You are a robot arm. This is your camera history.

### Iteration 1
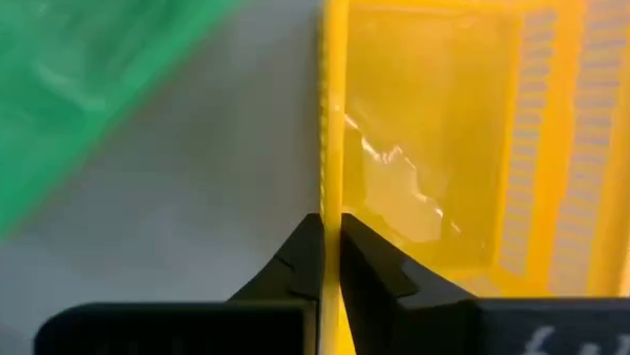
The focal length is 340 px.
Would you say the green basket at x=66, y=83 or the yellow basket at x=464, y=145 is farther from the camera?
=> yellow basket
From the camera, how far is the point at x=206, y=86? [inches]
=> 5.5

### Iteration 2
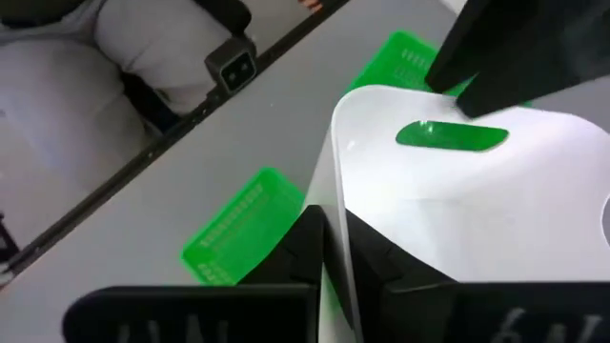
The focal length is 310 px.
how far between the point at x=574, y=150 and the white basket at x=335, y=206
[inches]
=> 5.8
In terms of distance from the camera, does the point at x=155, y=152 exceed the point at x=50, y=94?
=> nope
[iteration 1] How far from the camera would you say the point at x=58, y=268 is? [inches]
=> 5.5
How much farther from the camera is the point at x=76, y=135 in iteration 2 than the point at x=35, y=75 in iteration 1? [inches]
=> 19.8
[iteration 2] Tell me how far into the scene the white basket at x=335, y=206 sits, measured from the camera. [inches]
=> 3.5
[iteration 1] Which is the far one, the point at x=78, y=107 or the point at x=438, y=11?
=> point at x=438, y=11
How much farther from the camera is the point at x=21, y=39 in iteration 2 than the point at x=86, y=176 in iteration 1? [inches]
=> 18.6
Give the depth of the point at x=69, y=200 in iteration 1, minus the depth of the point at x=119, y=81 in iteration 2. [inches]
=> -22.4
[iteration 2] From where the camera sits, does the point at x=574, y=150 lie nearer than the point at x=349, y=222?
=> nope
